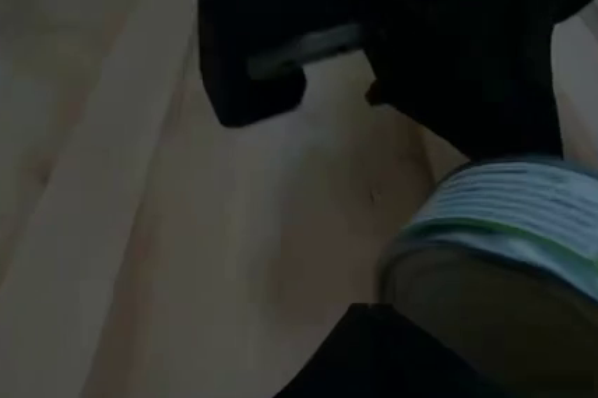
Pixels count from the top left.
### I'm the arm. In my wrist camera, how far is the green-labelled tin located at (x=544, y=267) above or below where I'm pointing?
Target offset 18 mm up.

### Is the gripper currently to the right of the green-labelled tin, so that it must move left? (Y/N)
N

